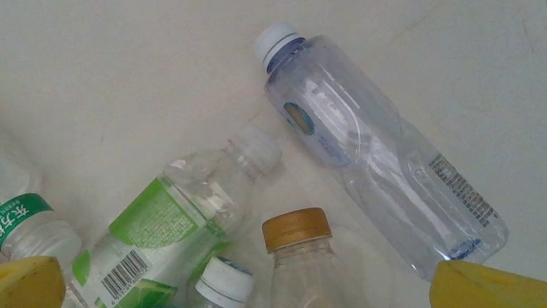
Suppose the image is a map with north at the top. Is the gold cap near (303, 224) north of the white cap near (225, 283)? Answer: Yes.
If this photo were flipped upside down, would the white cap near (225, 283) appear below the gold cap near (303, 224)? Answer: No.
